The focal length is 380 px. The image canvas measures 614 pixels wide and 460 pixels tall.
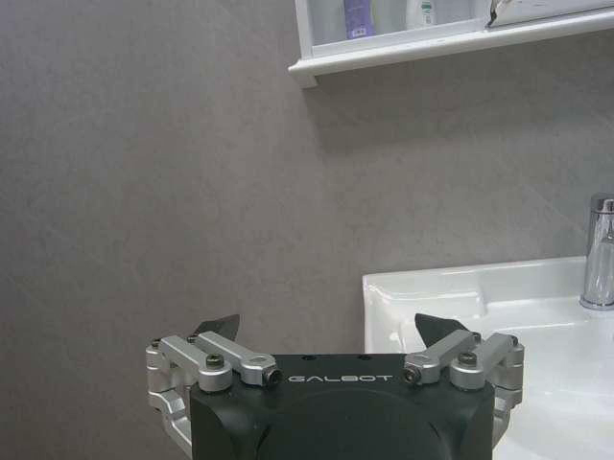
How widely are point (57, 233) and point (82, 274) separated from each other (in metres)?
0.10

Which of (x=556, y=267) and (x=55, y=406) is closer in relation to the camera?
(x=556, y=267)

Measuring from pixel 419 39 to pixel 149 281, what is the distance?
0.66 meters

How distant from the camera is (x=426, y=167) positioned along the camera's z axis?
2.241 feet

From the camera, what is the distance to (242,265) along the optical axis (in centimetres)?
75.5

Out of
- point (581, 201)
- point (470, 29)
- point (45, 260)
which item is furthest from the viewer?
point (45, 260)

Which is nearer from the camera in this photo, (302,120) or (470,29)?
(470,29)

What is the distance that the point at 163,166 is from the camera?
2.366ft

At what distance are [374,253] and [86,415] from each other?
0.75 m

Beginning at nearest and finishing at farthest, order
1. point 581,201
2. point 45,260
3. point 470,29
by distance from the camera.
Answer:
point 470,29, point 581,201, point 45,260

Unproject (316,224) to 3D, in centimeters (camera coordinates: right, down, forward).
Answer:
(1.3, -1.9, 72.5)

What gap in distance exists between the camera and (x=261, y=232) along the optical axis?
73.7cm

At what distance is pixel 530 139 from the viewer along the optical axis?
654mm

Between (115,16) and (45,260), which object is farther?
(45,260)

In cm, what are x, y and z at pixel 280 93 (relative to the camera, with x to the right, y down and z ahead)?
(-5.1, -25.5, 67.9)

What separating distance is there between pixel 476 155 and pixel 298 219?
1.118 feet

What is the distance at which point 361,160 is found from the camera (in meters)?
0.69

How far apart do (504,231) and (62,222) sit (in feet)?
2.82

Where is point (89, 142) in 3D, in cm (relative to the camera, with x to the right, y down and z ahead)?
(-42.3, -17.9, 72.3)

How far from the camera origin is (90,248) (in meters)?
0.77

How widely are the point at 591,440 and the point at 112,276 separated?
33.75 inches

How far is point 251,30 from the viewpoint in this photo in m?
0.66

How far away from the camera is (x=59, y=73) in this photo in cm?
70.1
